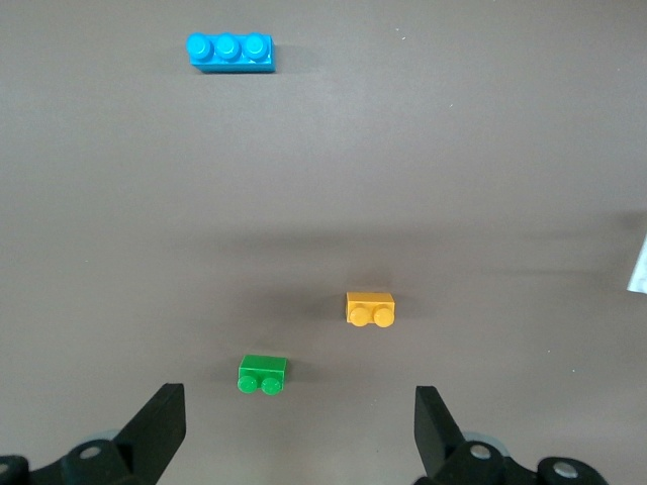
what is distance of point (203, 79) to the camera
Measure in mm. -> 489 millimeters
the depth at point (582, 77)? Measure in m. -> 0.491 meters
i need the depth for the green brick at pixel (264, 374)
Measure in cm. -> 54.1 centimeters
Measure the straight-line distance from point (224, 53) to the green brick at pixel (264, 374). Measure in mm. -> 410 millimeters
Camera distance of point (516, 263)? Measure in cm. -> 54.6 centimeters
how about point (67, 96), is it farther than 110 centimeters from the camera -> no
